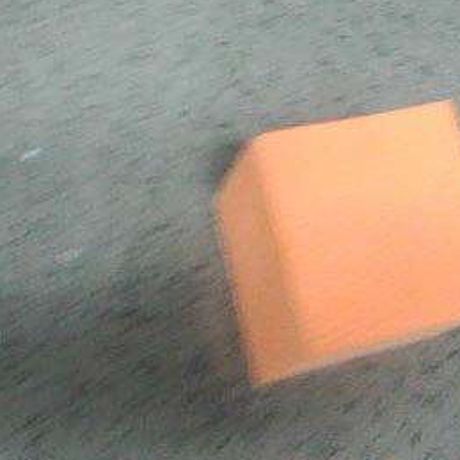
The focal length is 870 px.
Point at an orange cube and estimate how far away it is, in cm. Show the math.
Pixel: (361, 237)
Edge pixels: (327, 122), (384, 347)
Apparent size = sqrt((384 - 327)**2 + (347 - 122)**2) = 232 px
Actual size ~ 6.1 cm
Distance from the camera = focal length * actual size / apparent size = 870 * 6.1 / 232 = 22.9 cm
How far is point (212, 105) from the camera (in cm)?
30.1
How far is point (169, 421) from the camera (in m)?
0.258
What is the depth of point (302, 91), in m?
0.309
